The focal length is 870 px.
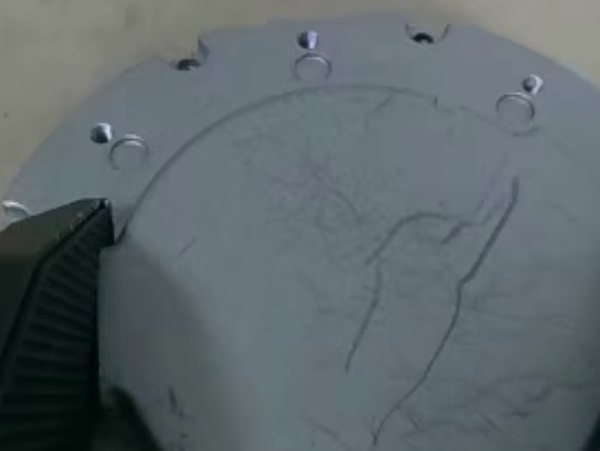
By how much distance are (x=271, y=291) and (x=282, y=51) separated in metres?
0.03

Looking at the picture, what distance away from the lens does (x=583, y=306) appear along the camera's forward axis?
91mm

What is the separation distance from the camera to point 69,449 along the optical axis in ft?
0.26

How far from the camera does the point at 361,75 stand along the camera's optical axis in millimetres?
106

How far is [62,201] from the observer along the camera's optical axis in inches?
3.90

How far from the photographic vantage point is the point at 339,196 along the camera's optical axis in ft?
0.32

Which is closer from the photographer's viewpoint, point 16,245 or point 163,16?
point 16,245

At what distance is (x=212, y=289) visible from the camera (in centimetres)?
9.1

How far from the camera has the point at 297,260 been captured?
93 mm

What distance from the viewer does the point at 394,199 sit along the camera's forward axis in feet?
0.32

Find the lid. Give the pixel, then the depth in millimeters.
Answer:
(363, 328), 89 millimeters

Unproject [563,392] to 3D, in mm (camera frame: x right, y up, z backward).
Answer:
(25, -16, -87)

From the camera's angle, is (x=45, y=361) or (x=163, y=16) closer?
(x=45, y=361)

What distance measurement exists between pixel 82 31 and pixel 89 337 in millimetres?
82

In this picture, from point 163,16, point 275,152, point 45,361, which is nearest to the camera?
point 45,361

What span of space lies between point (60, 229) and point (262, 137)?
2.7 centimetres

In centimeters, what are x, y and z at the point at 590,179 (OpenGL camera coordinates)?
(3.2, 0.5, -9.9)

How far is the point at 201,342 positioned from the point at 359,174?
25mm
